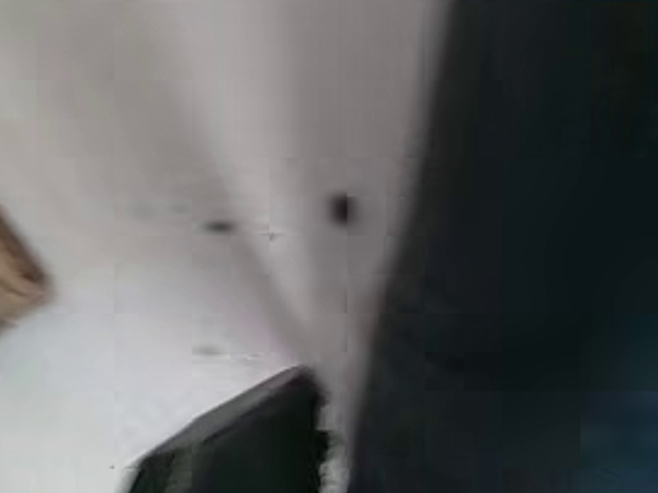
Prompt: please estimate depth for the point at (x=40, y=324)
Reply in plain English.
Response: Along the camera's viewing axis, the point at (x=40, y=324) is 123 mm out.

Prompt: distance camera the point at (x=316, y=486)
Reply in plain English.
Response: Measured from the camera, the point at (x=316, y=486) is 99 mm away.

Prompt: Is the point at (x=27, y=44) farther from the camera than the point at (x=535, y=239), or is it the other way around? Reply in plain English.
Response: Between the point at (x=27, y=44) and the point at (x=535, y=239), the more distant from the lens is the point at (x=27, y=44).

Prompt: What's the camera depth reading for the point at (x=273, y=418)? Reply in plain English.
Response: The point at (x=273, y=418) is at a depth of 94 mm.

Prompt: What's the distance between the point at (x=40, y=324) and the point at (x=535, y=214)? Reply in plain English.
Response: The point at (x=40, y=324) and the point at (x=535, y=214) sit about 71 mm from each other.

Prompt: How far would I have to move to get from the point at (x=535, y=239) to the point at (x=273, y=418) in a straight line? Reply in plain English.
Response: A straight line from the point at (x=535, y=239) to the point at (x=273, y=418) would be 33 mm long.

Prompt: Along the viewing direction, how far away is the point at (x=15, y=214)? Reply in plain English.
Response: The camera sees the point at (x=15, y=214) at a depth of 116 mm.

